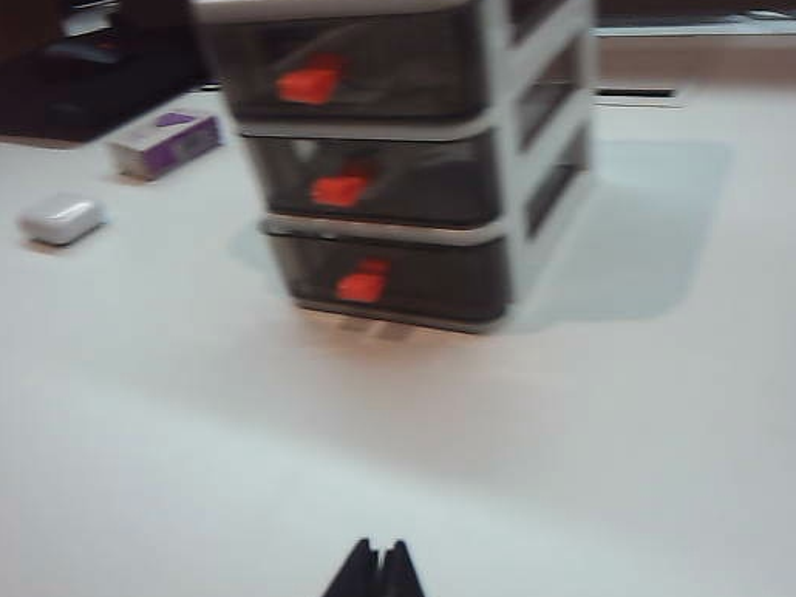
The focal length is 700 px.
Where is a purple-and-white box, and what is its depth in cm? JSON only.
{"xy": [147, 150], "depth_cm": 55.5}
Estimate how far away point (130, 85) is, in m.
0.724
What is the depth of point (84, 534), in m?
0.276
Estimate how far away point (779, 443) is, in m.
0.254
